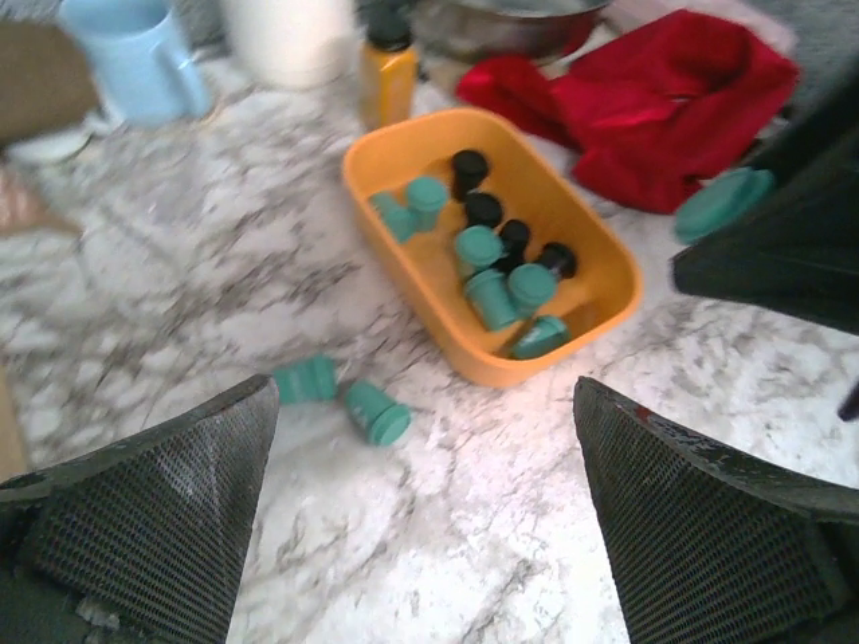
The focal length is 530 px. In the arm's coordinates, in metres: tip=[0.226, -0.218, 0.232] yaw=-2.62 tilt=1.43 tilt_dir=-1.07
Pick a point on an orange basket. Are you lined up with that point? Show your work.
Orange basket: at (595, 301)
Where the gripper would land if lowered vertically: (378, 533)
Offset right in the picture ≈ 0.172 m
Offset up in the picture ≈ 0.186 m
Picture right, in the arm's axes = (cos(yaw), sin(yaw)) = (cos(-2.62), sin(-2.62)) = (-0.867, -0.498)
Picture up, in the arm's axes = (-sin(yaw), cos(yaw)) = (0.498, -0.867)
Move = offset right × picture right + offset up × picture up = 0.172 × (-0.867, -0.498) + 0.186 × (0.498, -0.867) = (-0.056, -0.247) m
New position = tip + move = (0.226, -0.218) + (-0.056, -0.247) = (0.170, -0.465) m
Length of the move = √((-0.056)² + (-0.247)²) = 0.253 m
Lined up (within 0.02 m)? 0.253 ≥ 0.02, so no
